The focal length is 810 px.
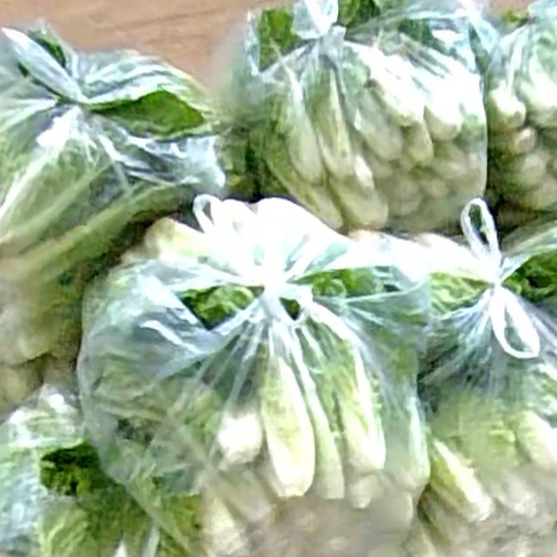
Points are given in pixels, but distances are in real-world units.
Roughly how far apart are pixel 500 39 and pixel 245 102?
0.451 metres

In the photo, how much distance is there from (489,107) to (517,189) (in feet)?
0.432

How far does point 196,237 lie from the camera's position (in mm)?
957

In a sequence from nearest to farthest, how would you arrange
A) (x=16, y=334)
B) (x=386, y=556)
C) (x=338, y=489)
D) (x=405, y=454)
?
(x=338, y=489)
(x=405, y=454)
(x=386, y=556)
(x=16, y=334)

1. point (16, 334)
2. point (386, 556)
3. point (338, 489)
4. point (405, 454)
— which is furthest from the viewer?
point (16, 334)

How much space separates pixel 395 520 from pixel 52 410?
17.67 inches

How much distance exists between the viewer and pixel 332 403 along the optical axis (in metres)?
0.790

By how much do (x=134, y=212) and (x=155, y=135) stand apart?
3.82 inches

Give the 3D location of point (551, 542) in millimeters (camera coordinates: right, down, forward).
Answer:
(381, 367, 1080)

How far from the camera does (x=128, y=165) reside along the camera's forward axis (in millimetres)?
959

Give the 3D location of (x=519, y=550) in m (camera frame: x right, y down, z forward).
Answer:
(0.324, 0.365, 1.045)

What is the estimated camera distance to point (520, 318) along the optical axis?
102.2 centimetres

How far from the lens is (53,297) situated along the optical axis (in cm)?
98.5

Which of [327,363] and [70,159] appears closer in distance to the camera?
[327,363]

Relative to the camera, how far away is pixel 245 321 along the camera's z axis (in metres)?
0.820

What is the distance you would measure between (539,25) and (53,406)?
0.966 m

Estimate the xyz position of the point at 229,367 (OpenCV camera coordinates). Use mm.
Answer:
(-48, 89, 807)

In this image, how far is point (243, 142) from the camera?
1119 mm

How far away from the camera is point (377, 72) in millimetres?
1169

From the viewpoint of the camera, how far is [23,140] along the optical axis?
0.970m

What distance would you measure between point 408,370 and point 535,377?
19.6 cm

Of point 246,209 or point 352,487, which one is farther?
point 246,209

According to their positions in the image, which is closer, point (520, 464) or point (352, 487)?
point (352, 487)
